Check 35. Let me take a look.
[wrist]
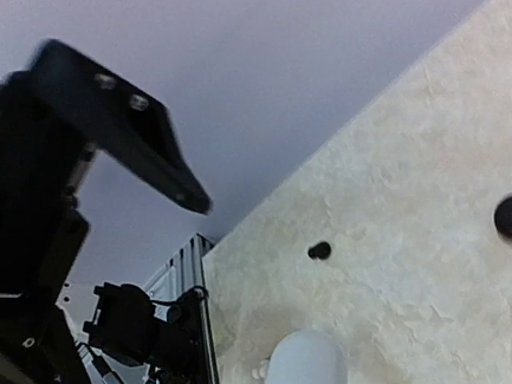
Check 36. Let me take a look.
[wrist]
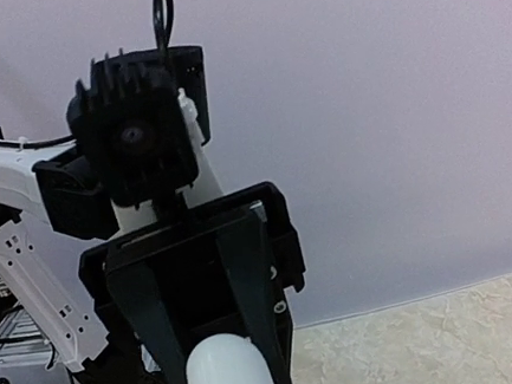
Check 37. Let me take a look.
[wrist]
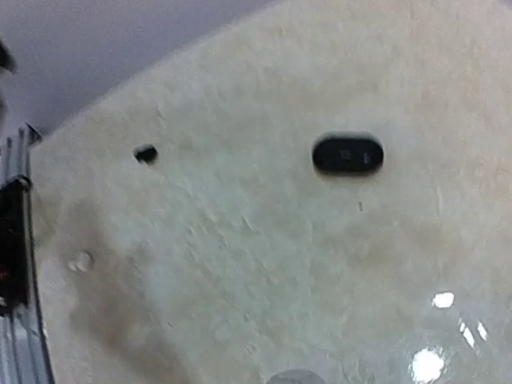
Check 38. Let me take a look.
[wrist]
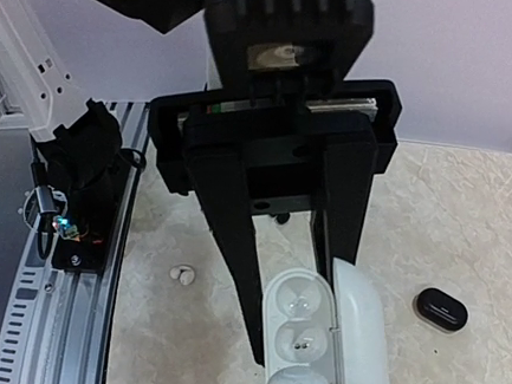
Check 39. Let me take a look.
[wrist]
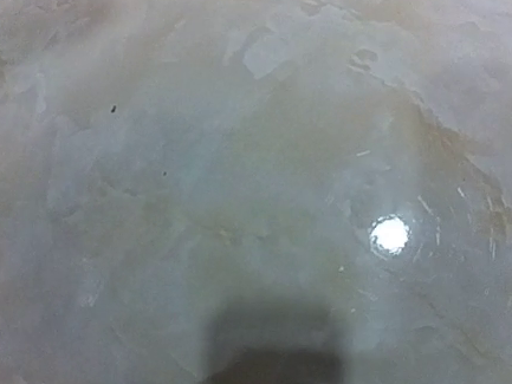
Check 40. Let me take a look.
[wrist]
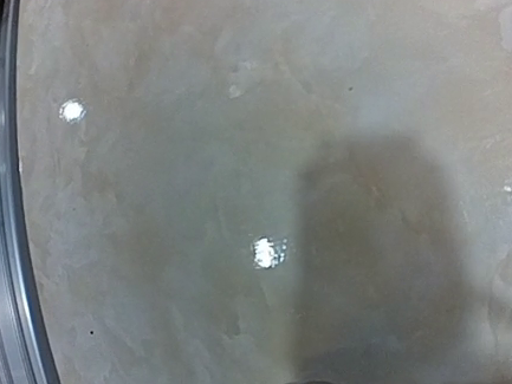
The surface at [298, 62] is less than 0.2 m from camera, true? yes
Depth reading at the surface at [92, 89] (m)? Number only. 0.146
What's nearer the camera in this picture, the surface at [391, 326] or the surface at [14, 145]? surface at [391, 326]
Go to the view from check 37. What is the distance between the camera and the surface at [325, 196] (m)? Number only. 0.371
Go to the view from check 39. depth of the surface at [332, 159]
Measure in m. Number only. 0.112
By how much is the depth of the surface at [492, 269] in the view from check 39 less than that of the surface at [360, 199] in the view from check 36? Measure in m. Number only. 0.501
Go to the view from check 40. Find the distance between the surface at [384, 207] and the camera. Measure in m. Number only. 0.094
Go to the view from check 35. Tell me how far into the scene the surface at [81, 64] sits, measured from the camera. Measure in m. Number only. 0.135
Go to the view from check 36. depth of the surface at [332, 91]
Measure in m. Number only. 0.542
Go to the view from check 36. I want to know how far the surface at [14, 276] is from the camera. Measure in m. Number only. 0.404
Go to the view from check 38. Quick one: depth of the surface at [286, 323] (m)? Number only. 0.124
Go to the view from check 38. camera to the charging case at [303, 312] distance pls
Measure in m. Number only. 0.126
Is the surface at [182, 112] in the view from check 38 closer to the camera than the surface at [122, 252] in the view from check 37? yes
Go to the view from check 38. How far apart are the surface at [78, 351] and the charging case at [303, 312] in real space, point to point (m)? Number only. 0.352
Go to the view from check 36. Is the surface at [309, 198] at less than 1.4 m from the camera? yes
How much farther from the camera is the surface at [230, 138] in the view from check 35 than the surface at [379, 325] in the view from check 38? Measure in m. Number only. 0.480
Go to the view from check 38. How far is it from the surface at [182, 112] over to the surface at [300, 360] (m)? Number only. 0.103
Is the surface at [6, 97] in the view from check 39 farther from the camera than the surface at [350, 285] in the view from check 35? no
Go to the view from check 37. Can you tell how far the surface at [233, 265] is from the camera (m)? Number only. 0.364
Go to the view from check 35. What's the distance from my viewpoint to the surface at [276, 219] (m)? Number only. 0.541
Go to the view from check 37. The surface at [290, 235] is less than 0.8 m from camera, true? yes
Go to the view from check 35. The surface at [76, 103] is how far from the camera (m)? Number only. 0.129
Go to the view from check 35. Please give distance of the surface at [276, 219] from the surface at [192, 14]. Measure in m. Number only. 0.295
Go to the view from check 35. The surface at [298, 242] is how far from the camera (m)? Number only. 0.482
